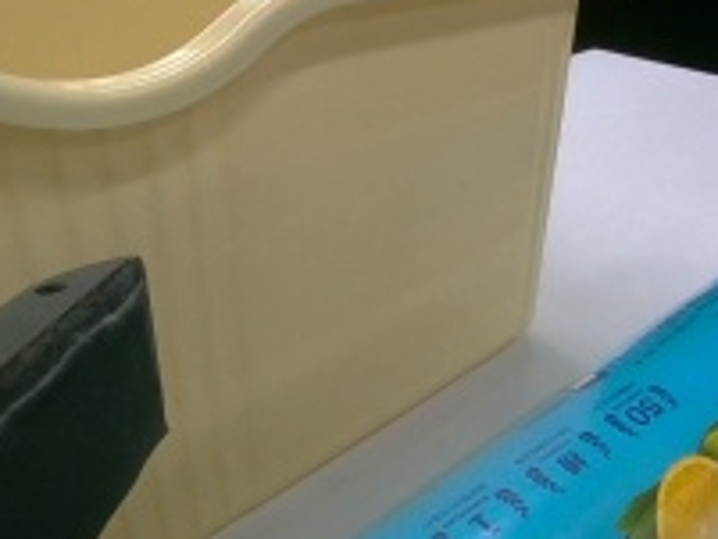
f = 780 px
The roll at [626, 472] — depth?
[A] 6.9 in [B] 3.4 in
[A]
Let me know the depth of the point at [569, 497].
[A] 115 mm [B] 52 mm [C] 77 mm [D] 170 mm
[D]
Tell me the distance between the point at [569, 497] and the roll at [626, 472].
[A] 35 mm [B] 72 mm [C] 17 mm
[C]
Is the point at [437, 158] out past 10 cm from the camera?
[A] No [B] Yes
[B]
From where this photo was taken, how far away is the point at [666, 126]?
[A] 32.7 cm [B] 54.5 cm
[B]
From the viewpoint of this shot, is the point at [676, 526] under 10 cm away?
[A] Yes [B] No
[B]
